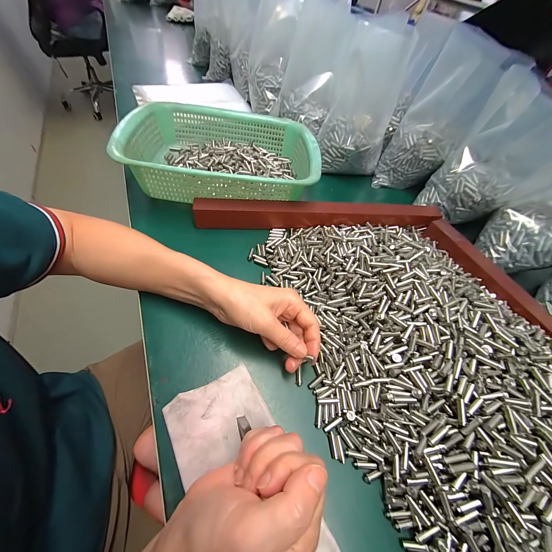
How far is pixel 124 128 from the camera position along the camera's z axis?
1.127ft

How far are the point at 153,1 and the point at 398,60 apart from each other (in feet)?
4.713

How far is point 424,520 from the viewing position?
189 mm

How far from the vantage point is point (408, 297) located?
275mm

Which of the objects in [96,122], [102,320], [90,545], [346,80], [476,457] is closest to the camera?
[476,457]

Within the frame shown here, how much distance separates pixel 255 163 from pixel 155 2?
1.402 m

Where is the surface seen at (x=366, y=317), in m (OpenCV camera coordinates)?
(0.110, 0.051, 0.291)

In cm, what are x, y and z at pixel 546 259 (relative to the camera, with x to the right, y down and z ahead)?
(37.2, -2.3, 32.8)

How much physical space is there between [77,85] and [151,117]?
247.0 centimetres

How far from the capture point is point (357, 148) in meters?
0.427

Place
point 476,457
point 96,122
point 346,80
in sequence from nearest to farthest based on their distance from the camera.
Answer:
point 476,457, point 346,80, point 96,122

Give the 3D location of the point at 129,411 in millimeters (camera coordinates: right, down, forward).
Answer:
(-252, 234, 410)

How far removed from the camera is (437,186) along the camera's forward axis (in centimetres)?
41.4

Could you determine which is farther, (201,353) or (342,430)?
(201,353)

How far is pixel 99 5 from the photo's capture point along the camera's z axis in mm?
1570

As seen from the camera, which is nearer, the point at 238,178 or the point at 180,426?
the point at 180,426

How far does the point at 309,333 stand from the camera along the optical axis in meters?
0.243

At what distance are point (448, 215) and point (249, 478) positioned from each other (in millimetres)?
476

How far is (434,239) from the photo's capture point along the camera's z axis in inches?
14.98

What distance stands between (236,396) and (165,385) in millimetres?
71

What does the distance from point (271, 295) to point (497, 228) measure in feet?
1.212

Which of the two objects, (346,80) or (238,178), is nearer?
(238,178)

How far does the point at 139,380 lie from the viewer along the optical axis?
1.459 feet
